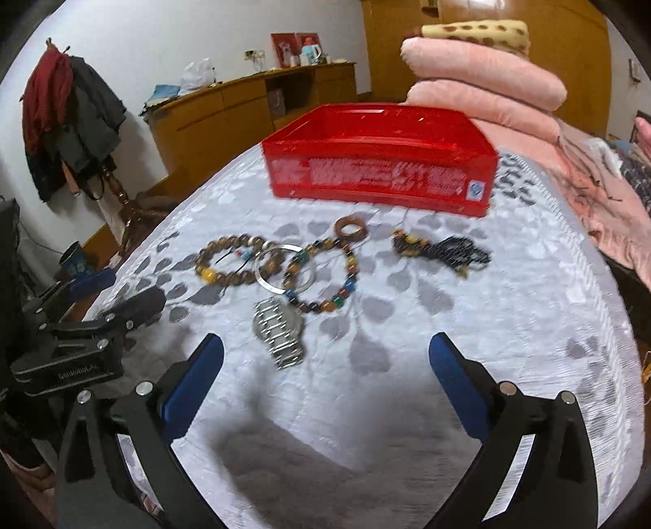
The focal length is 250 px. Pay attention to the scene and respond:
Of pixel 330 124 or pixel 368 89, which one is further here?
pixel 368 89

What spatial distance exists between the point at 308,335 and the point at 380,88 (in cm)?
419.6

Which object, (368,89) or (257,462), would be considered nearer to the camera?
(257,462)

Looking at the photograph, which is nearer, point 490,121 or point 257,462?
point 257,462

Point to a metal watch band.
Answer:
(282,331)

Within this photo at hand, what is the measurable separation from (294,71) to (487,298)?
2.185 meters

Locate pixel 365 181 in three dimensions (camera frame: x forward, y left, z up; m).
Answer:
(0.235, -0.039, 0.081)

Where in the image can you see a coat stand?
[68,120]

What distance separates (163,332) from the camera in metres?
0.166

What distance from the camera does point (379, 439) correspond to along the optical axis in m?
0.104

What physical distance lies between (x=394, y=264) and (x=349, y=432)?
0.125 meters

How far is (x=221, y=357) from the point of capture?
0.337 ft

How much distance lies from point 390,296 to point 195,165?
5.288 feet

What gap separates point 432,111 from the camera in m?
0.331

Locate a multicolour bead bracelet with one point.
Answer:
(350, 273)

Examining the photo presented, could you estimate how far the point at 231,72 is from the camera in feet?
5.211

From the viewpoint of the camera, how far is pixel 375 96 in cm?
329.6

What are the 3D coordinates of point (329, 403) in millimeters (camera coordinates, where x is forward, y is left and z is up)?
(122, -2, -76)

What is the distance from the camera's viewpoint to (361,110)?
37.1cm

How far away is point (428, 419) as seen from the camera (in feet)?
0.349

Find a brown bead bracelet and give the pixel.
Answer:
(207,275)

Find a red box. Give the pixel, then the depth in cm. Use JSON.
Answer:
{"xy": [379, 170], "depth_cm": 22.2}

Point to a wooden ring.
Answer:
[341, 229]
